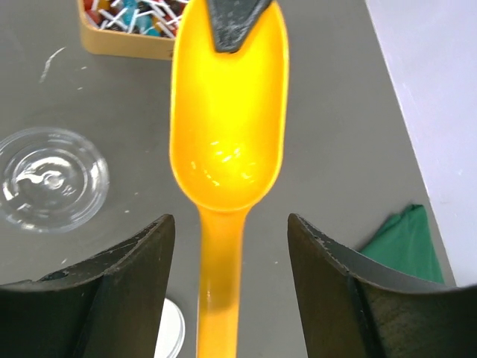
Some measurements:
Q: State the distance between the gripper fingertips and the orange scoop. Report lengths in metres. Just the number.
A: 0.060
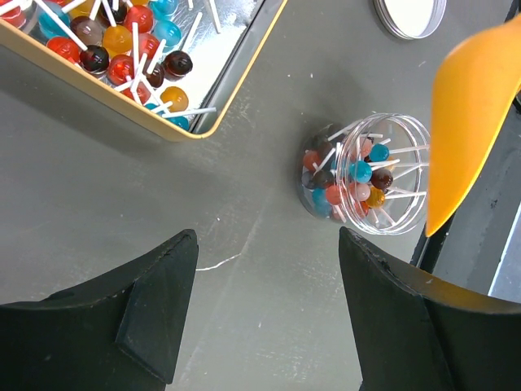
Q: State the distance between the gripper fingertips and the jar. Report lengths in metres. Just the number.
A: 0.099
